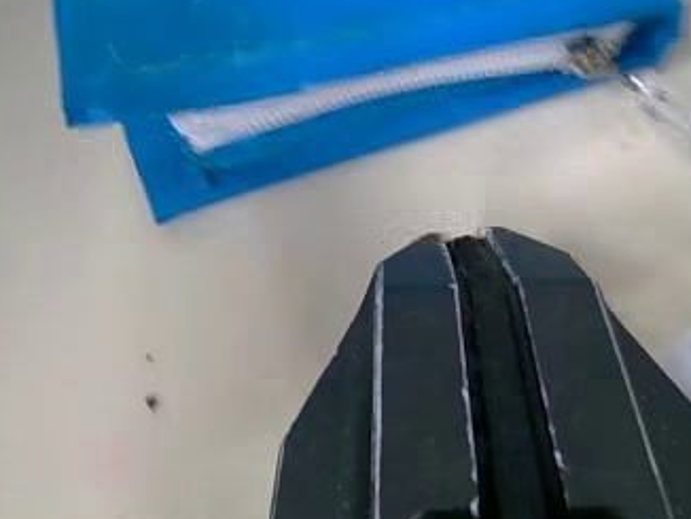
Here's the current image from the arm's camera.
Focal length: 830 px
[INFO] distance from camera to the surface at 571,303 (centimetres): 7.3
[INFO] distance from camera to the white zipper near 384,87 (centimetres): 10.5
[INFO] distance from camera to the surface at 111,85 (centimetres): 10.2
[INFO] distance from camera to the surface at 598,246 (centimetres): 11.6
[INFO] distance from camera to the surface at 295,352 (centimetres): 11.8
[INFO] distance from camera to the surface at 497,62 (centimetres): 10.7
